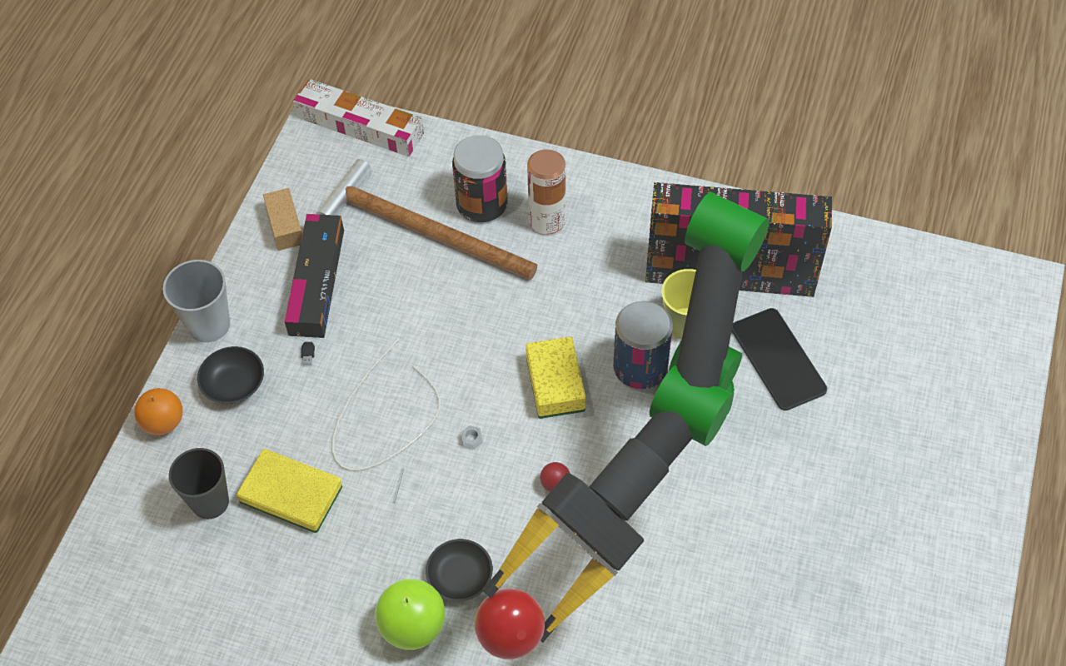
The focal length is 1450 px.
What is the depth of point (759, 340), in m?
1.971
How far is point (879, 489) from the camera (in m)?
1.857
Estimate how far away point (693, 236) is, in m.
1.604
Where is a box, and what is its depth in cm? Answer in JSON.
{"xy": [283, 218], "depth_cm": 206.6}
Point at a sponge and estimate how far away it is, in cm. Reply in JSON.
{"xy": [290, 490], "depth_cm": 184.4}
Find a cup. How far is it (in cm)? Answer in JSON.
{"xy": [200, 480], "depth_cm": 185.7}
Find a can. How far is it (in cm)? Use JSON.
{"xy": [546, 191], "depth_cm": 199.6}
